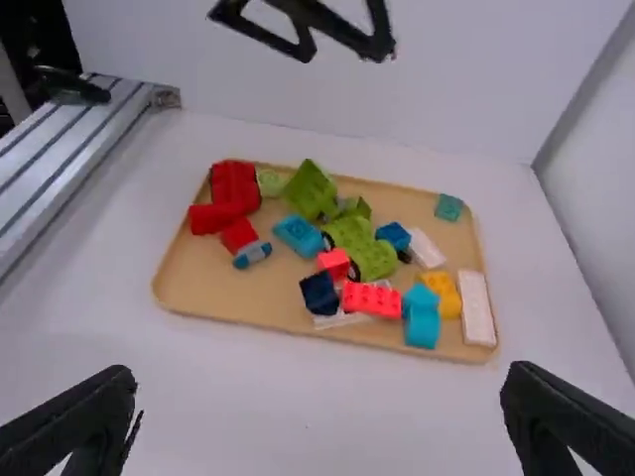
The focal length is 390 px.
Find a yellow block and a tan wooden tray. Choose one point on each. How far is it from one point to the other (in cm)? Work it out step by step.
Yellow block: at (440, 283), depth ≈ 44.9 cm
Tan wooden tray: at (196, 283), depth ≈ 42.9 cm
Gap across the image ≈ 27.4 cm
Depth gap = 44.9 − 42.9 = 2.0 cm
Total distance = √(gap across the image² + depth gap²) = √(27.4² + 2.0²) = 27.5 cm
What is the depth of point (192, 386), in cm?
35.6
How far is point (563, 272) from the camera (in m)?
0.52
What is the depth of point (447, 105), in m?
0.63
